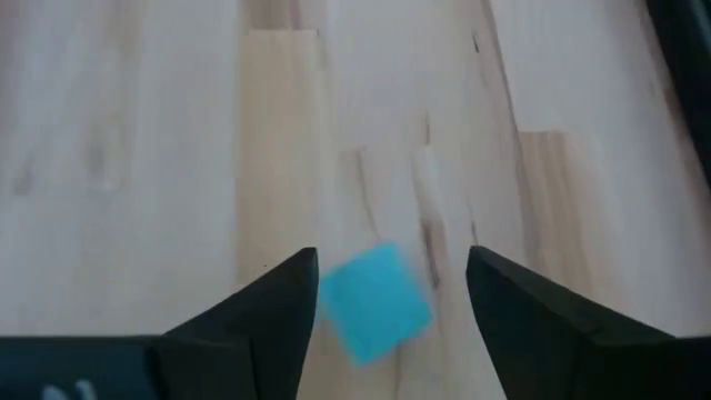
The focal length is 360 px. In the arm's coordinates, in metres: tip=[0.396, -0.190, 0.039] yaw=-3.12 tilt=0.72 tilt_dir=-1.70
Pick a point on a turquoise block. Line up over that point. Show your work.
Turquoise block: pixel (376, 309)
Spot straight below the gripper: (375, 280)
Offset right in the picture: about 0.001 m
Offset up in the picture: about -0.011 m
Picture right, in the arm's axes = (cos(yaw), sin(yaw)) = (cos(-3.12), sin(-3.12)) = (-1.000, -0.022)
Picture up, in the arm's axes = (-sin(yaw), cos(yaw)) = (0.022, -1.000)
Move = offset right * picture right + offset up * picture up = 0.001 * (-1.000, -0.022) + (-0.011) * (0.022, -1.000) = (-0.001, 0.011) m
Goal = tip + move = (0.396, -0.190) + (-0.001, 0.011) = (0.395, -0.179) m
Length of the move = sqrt((-0.001)^2 + 0.011^2) = 0.011 m
Already lined up (within 0.02 m)? 0.011 < 0.02, so yes
